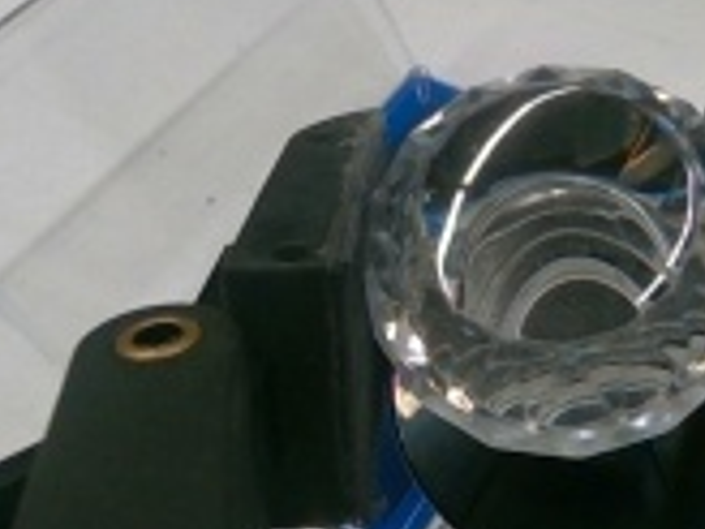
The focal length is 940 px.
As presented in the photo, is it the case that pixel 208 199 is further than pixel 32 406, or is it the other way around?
pixel 208 199

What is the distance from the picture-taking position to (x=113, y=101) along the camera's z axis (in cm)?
24.7

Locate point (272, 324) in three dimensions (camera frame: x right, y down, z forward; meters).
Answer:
(-0.006, 0.005, 0.082)

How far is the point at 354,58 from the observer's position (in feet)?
1.073

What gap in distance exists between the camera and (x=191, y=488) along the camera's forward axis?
0.212 ft

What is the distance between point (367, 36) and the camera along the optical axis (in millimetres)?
333

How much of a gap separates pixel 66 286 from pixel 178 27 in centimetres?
8.4

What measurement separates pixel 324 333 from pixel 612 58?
25.1 cm

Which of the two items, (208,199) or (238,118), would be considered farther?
(238,118)

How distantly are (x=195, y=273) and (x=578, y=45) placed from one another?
0.483 feet

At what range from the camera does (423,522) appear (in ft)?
0.675

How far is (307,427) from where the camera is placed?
8.5cm

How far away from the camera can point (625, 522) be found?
0.331ft

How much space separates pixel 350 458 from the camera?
86 millimetres

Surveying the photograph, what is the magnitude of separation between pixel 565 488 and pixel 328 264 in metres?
0.042

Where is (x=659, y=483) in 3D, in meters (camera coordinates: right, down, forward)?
(0.034, 0.024, 0.100)
